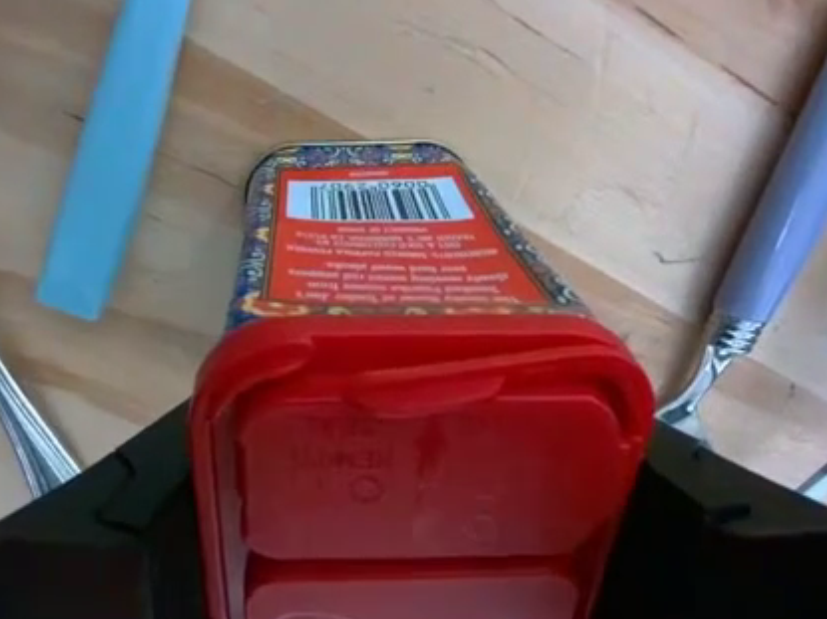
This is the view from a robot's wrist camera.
the red-lidded spice tin at pixel x=401, y=295 from gripper fingertips: 42mm.
